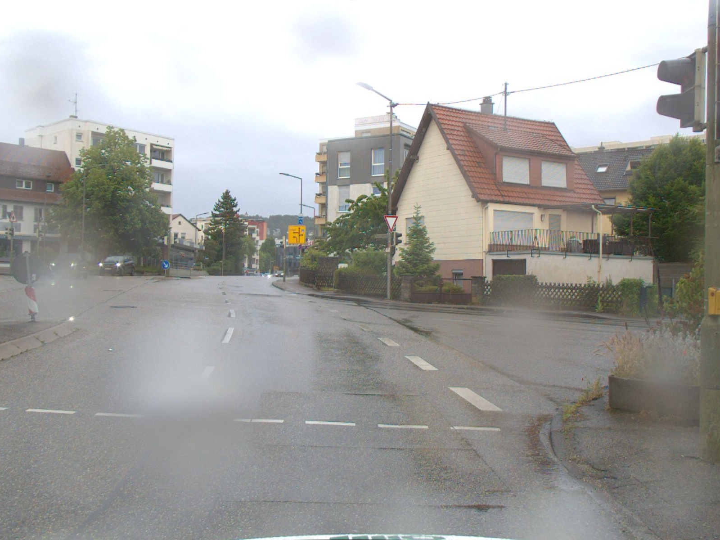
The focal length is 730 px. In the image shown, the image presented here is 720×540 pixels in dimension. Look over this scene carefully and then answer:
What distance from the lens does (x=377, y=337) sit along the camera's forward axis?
49.6 feet

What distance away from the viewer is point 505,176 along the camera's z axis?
34115 millimetres

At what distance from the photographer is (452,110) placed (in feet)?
119

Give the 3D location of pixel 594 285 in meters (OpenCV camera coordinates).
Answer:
(10.22, 0.62, 31.81)

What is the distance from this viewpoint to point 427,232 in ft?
107

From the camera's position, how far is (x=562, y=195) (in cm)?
3554

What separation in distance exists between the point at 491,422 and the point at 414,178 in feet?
102

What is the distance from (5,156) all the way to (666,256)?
65913mm

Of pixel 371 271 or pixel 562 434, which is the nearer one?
pixel 562 434

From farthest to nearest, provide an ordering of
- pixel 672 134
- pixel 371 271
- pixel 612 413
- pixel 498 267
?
pixel 672 134
pixel 371 271
pixel 498 267
pixel 612 413

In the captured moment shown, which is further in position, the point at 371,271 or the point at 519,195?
the point at 371,271

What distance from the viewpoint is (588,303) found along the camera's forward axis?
86.3ft

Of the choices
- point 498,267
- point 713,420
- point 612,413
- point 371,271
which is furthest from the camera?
point 371,271

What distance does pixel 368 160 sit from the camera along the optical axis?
63295 millimetres

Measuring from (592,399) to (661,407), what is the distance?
1.25m

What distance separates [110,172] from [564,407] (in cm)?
6898

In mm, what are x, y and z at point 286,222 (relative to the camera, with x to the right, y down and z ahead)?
(-6254, -3899, 62124)

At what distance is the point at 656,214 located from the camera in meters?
40.2

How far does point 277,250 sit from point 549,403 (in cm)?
5451

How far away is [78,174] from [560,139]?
50.1 meters

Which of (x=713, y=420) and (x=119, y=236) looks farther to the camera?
(x=119, y=236)

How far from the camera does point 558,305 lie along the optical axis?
26865 millimetres

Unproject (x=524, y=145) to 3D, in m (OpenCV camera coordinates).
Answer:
(7.95, -5.77, 35.25)
